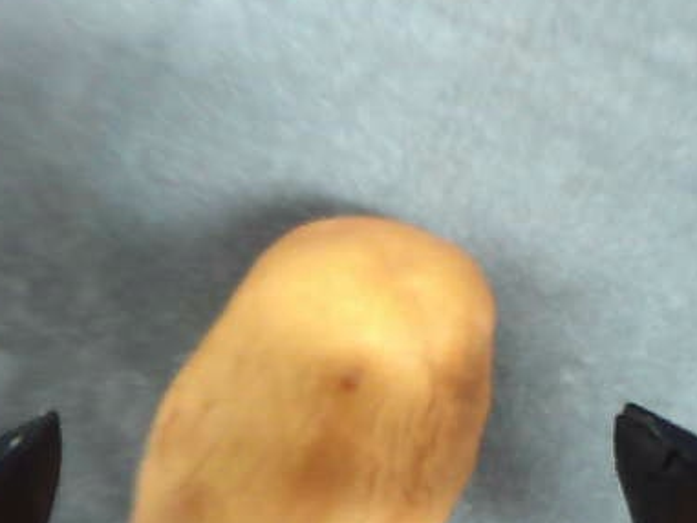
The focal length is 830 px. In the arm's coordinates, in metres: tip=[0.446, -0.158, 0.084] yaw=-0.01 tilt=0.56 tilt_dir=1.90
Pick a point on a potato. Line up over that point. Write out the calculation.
Potato: pixel (317, 452)
Spot straight below the gripper: (350, 434)
Gap right in the picture ≈ -0.005 m
Gap up in the picture ≈ -0.003 m
Picture right, in the arm's axes = (cos(yaw), sin(yaw)) = (cos(-0.01), sin(-0.01)) = (1.000, -0.010)
Picture up, in the arm's axes = (-sin(yaw), cos(yaw)) = (0.010, 1.000)
Move = gap right · picture right + gap up · picture up = -0.005 · (1.000, -0.010) + (-0.003) · (0.010, 1.000) = (-0.005, -0.003) m
Target = tip + move = (0.446, -0.158) + (-0.005, -0.003) = (0.441, -0.161) m
Distance to move = √((-0.005)² + (-0.003)²) = 0.006 m
Lined up to begin with (within 0.02 m)? 0.006 < 0.02, so yes
